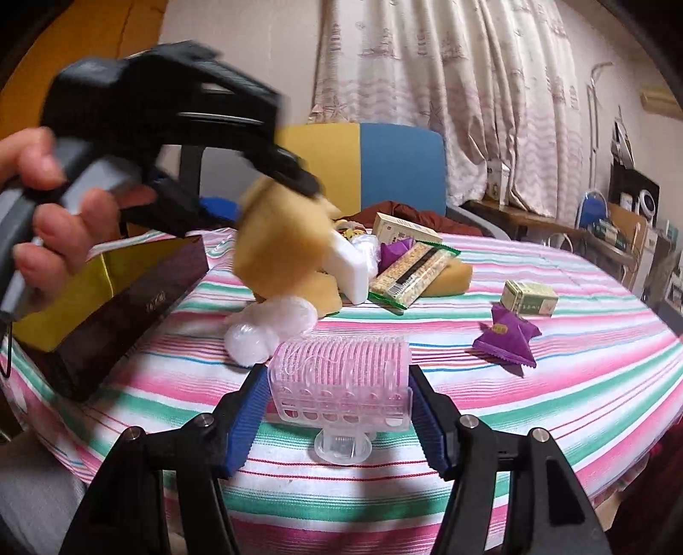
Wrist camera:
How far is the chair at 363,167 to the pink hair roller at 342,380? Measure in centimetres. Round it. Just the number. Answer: 106
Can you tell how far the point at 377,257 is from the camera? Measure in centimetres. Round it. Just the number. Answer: 29
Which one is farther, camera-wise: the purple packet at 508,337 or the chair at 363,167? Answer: chair
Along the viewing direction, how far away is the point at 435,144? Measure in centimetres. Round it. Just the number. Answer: 96
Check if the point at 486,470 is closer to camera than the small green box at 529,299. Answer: yes
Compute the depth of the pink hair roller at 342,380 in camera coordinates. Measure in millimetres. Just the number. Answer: 105
